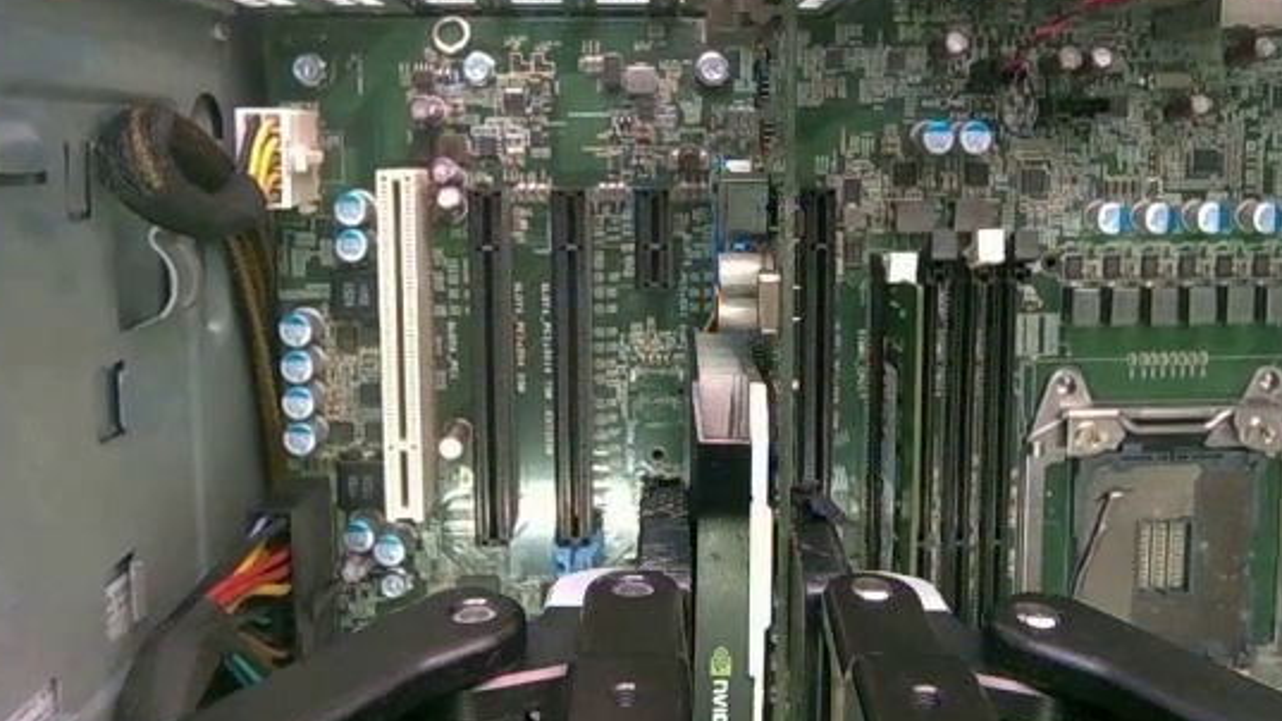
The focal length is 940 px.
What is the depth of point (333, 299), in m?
0.235
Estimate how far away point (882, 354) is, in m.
0.243
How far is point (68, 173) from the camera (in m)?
0.166
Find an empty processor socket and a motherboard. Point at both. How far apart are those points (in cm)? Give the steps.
Empty processor socket: pixel (1170, 535), depth ≈ 25.0 cm
Motherboard: pixel (980, 91), depth ≈ 24.0 cm
Gap across the image ≈ 13.0 cm
Depth gap = 25.0 - 24.0 = 1.0 cm
Distance = √(gap across the image² + depth gap²) = √(13.0² + 1.0²) = 13.0 cm
